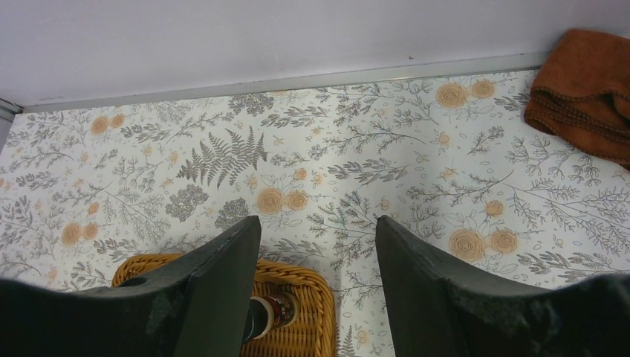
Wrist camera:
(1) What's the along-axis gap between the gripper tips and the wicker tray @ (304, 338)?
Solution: Close to 21 mm.
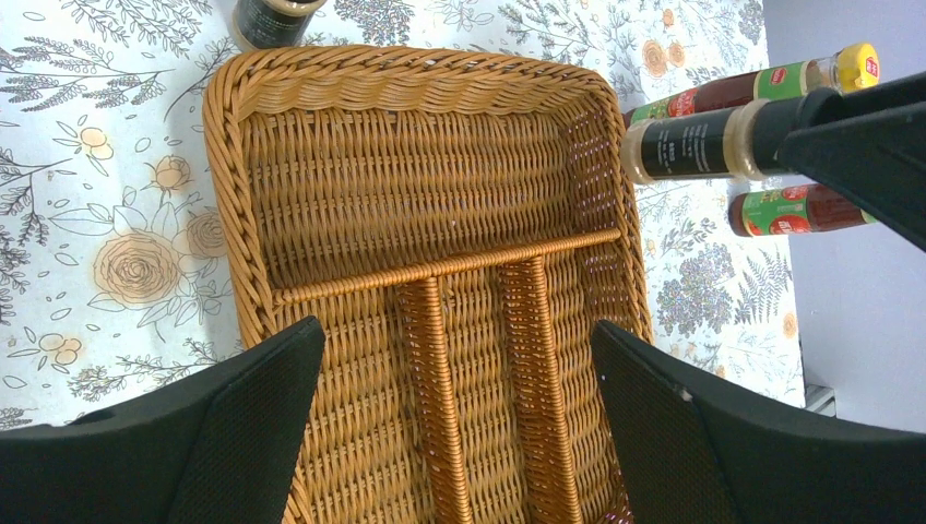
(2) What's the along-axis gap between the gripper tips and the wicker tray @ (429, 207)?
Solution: Close to 168 mm.
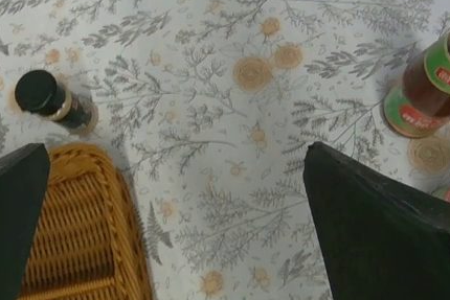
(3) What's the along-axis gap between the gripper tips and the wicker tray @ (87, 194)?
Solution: Close to 136 mm.
